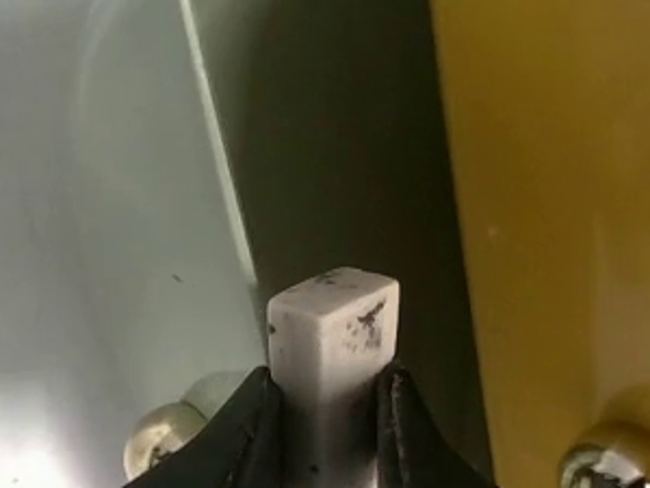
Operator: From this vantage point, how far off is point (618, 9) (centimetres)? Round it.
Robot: 12 cm
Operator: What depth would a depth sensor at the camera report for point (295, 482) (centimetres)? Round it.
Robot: 14 cm
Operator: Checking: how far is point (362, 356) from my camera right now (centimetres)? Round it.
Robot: 13 cm
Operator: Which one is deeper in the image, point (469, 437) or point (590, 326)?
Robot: point (469, 437)
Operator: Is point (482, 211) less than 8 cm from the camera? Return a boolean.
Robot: false
